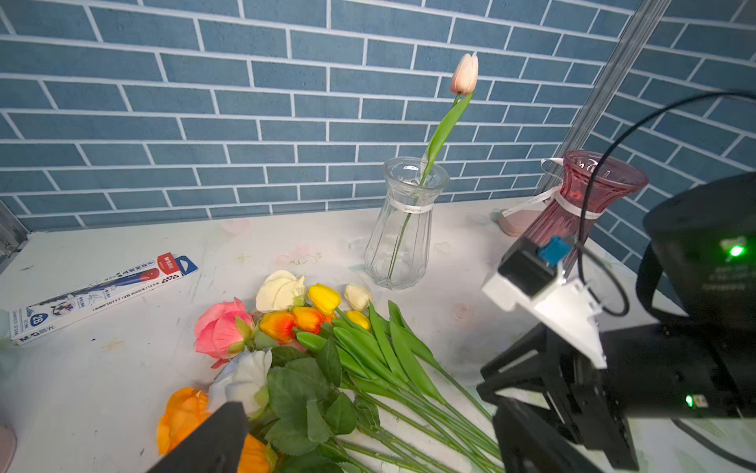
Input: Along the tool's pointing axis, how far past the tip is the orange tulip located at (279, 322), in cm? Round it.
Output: 18
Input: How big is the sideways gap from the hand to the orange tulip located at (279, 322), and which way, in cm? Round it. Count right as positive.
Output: -10
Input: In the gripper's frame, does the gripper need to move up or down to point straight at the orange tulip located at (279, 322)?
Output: down
